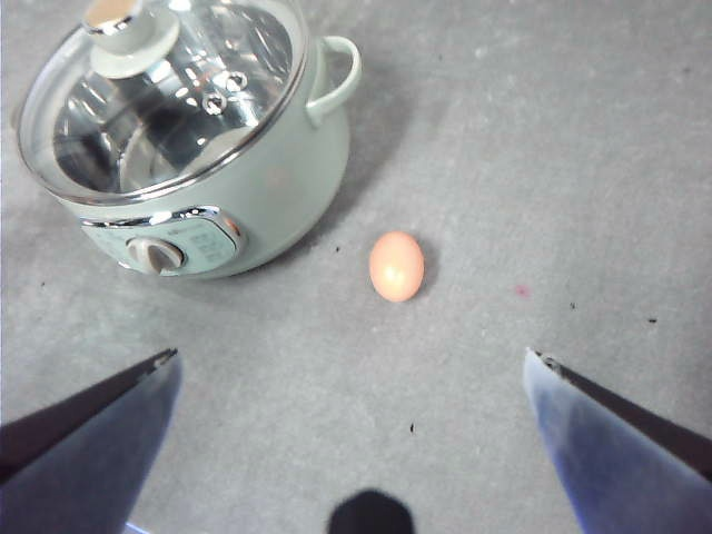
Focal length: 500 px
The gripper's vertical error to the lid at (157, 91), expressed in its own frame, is 0.054 m up.
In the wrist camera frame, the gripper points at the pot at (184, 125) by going up.
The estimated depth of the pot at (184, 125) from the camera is 0.469 m.
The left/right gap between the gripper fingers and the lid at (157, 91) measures 0.182 m left.
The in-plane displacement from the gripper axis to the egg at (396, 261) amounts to 0.025 m right and 0.061 m down.
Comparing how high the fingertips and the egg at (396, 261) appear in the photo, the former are lower.
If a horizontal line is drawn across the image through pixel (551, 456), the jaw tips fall above it.
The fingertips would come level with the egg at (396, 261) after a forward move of 0.237 m.
